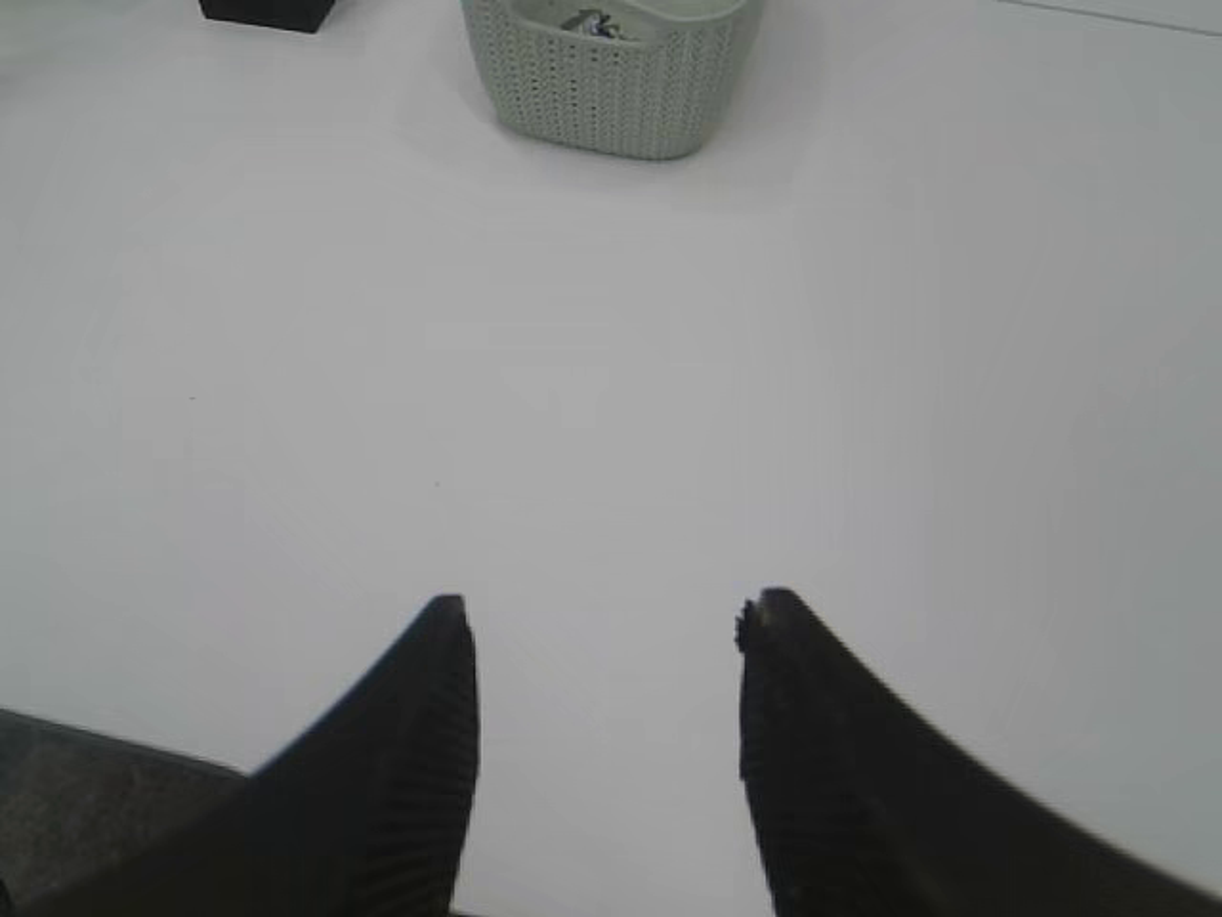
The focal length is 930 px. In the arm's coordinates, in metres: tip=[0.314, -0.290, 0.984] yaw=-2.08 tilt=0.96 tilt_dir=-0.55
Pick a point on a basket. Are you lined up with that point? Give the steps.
Basket: at (611, 86)
Spot straight below the gripper: (563, 839)
Error right in the picture ≈ 0.021 m
Error up in the picture ≈ 0.338 m
Picture right, in the arm's axes = (cos(yaw), sin(yaw)) = (cos(-2.08), sin(-2.08)) = (-0.487, -0.873)
Picture up, in the arm's axes = (-sin(yaw), cos(yaw)) = (0.873, -0.487)
Move = error right × picture right + error up × picture up = 0.021 × (-0.487, -0.873) + 0.338 × (0.873, -0.487) = (0.285, -0.183) m
Goal = tip + move = (0.314, -0.290) + (0.285, -0.183) = (0.599, -0.473) m
Length of the move = √(0.285² + (-0.183)²) = 0.339 m
Lined up (within 0.02 m)? 0.339 ≥ 0.02, so no
